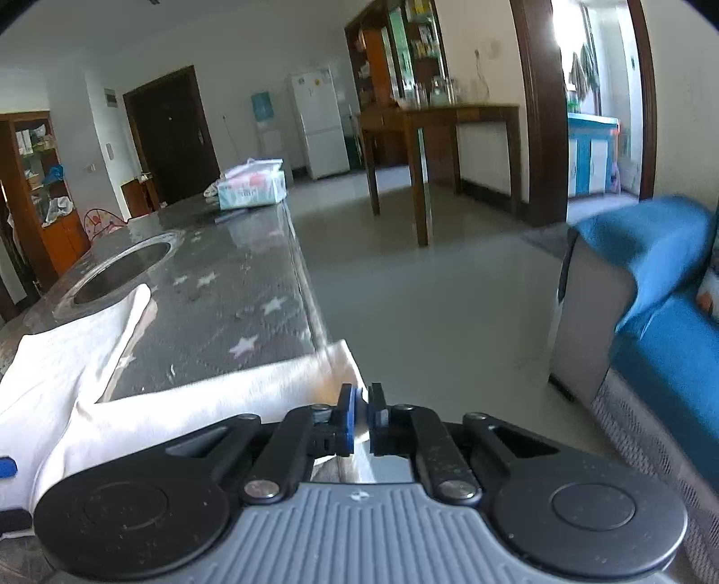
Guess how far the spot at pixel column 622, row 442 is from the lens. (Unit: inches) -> 22.6 in or so.
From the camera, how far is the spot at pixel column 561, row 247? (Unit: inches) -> Somewhere near 64.1 in.
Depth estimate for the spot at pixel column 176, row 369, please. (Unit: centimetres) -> Roughly 24.1 cm from the viewpoint.
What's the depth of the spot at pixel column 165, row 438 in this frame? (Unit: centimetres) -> It's roughly 18.3 cm from the lens.
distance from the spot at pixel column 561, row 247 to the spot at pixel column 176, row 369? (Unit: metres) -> Straight line: 1.948 m.
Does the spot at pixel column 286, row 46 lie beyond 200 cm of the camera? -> Yes.
